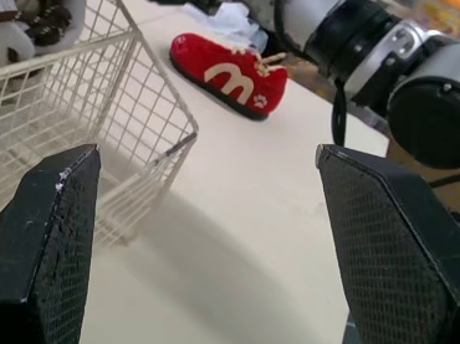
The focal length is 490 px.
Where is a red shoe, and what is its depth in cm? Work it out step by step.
Pixel: (234, 75)
Edges: (174, 40), (280, 101)
Span in the image = √((280 − 174)² + (101 − 40)²) = 122 px
Real span ≈ 15.7 cm
Distance from the camera = focal length × real span ÷ span in the image = 490 × 15.7 ÷ 122 = 63.1 cm
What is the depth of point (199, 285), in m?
0.36
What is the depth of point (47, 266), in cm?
6.5
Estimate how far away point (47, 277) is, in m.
0.07
